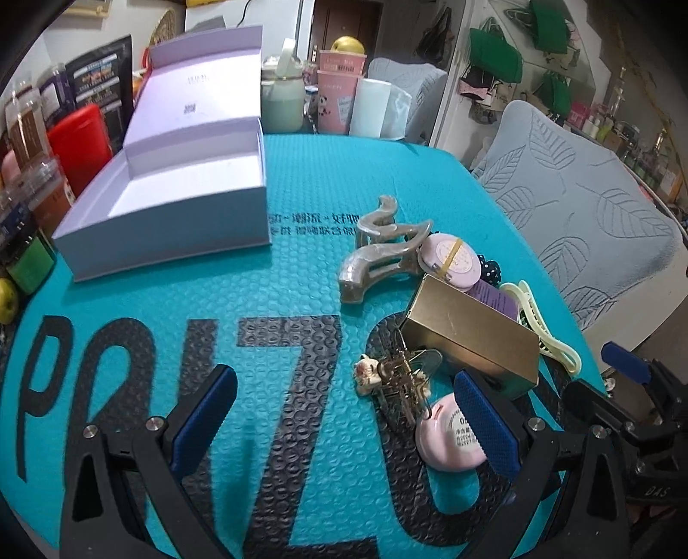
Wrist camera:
Prompt: What is the distance between the camera and pixel [210, 227]? I need it in millimeters. No need to be exact. Say it as you would aloud.
Response: one hundred ninety millimetres

Prompt: What's the distance from my viewpoint to pixel [327, 389]? I need it in millimeters. No need to be exact. Say it as you would aloud.
Response: one hundred fifty-one millimetres

Prompt: How far is it from pixel [480, 498] over to pixel [240, 465]? I need it in millimeters. No need to be exact. Say it as you would aloud.
Response: one hundred forty-five millimetres

Prompt: Along the viewing direction, how far away is pixel [495, 267]? I need it in millimeters. No need to be exact. Say it as you would aloud.
Response: two hundred sixteen millimetres

Prompt: For this image, determine the depth of pixel [240, 465]. I need it in millimeters. No need to be exact. Say it as you would aloud.
Response: one hundred fourteen millimetres

